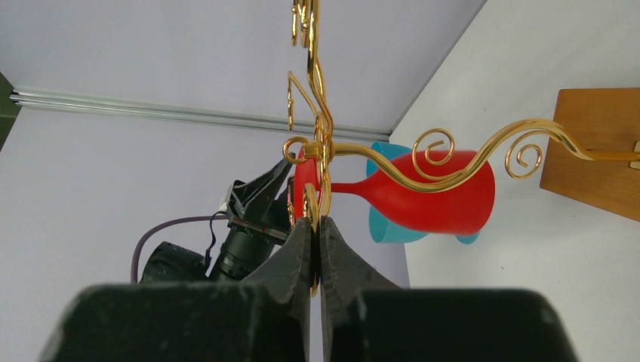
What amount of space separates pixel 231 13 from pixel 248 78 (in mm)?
162

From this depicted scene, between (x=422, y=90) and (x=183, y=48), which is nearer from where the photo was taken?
(x=183, y=48)

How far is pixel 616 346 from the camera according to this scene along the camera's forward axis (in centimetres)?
32.8

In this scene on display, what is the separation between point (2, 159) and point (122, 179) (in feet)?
0.855

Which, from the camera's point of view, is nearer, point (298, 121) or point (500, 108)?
point (500, 108)

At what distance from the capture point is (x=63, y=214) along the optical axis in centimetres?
70.5

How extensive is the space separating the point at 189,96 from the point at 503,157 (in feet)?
2.305

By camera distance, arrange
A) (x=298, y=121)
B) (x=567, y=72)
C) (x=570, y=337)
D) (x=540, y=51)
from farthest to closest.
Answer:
(x=298, y=121) → (x=540, y=51) → (x=567, y=72) → (x=570, y=337)

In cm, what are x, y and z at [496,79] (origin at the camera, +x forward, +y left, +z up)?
(51.8, -28.3, 16.8)

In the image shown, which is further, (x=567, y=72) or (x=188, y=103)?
(x=188, y=103)

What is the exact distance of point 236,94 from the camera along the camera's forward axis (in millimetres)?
798

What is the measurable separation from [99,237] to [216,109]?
40.2 centimetres

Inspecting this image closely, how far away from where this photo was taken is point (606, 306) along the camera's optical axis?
1.109ft

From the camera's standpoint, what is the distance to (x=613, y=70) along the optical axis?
349mm

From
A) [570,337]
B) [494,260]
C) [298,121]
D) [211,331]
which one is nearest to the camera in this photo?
[211,331]

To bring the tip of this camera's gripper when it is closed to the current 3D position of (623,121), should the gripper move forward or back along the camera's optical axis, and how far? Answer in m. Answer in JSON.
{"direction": "forward", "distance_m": 0.168}

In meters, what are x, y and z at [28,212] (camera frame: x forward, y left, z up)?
(0.695, 0.631, -0.061)

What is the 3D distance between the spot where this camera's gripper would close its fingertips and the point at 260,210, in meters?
0.209

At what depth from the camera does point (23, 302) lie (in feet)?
2.047

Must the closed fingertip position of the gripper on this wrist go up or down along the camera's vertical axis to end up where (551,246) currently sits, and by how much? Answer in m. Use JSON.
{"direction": "down", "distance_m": 0.061}

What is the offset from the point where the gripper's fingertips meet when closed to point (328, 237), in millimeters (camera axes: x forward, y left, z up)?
(-36, -4, -1)

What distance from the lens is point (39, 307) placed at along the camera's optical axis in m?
0.625

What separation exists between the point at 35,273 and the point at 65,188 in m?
0.189

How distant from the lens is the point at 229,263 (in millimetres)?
372

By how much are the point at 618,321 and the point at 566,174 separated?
157 millimetres

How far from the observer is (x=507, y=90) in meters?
0.495

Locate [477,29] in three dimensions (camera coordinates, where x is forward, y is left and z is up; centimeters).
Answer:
(57.5, -27.9, 27.6)
